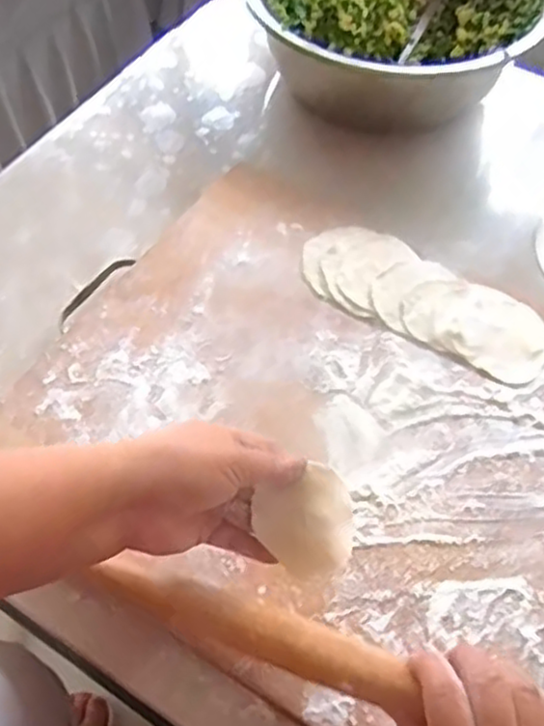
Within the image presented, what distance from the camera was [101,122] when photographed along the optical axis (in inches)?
27.62

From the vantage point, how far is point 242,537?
0.401m

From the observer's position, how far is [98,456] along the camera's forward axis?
0.332 m

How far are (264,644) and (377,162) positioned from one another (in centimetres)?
46.0

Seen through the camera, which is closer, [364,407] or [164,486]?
[164,486]

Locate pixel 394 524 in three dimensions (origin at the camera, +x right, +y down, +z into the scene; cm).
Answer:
(7.8, 10.5, 44.9)

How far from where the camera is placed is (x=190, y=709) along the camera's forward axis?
40.1cm

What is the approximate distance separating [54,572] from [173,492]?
69mm

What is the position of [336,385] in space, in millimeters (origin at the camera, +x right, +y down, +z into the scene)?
(45, 19, 511)

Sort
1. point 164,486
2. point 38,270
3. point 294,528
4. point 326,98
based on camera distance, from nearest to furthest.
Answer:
point 164,486
point 294,528
point 38,270
point 326,98

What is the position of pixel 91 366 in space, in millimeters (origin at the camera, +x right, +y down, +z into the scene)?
(-131, 5, 512)

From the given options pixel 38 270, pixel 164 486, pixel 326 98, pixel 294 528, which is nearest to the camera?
pixel 164 486

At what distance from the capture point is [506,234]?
2.112 feet

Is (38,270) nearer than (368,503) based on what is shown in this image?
No

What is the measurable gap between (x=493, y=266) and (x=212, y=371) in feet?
0.869

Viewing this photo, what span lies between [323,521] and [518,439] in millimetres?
171

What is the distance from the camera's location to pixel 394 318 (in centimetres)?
54.6

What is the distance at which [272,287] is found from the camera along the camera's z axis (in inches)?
22.01

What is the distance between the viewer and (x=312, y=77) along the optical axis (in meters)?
0.682

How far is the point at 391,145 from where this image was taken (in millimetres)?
691

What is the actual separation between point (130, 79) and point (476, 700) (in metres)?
0.638

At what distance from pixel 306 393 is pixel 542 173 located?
33.7cm

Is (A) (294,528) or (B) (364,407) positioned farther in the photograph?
(B) (364,407)
